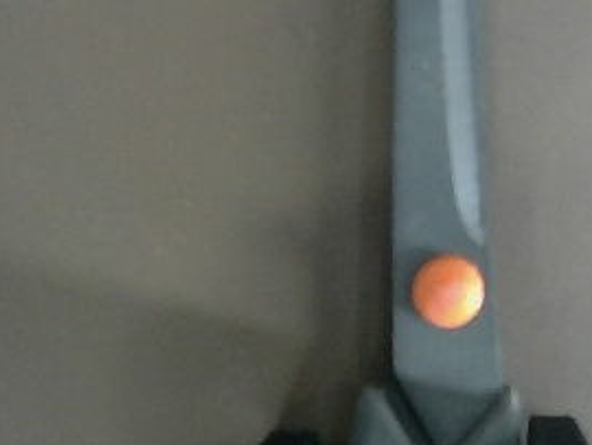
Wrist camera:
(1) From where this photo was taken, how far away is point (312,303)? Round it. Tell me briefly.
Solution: Depth: 15 centimeters.
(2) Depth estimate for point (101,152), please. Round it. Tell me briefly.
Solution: 14 centimeters.
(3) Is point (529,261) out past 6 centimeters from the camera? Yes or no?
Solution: yes
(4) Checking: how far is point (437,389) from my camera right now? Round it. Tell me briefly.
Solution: The depth is 15 centimeters.
